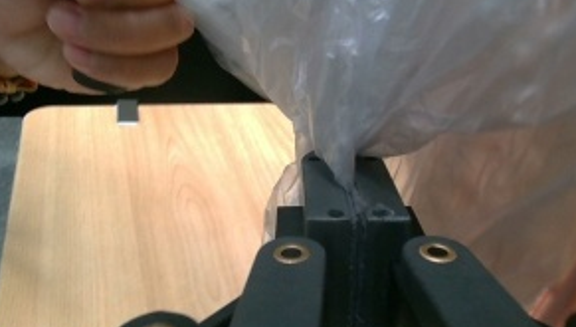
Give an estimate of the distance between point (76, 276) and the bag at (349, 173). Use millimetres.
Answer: 251 millimetres
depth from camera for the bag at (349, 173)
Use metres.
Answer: 0.091 metres
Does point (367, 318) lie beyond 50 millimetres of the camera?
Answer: yes
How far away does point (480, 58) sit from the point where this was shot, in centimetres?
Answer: 8.7 centimetres
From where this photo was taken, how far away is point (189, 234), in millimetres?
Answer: 328 millimetres
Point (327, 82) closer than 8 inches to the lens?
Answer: yes
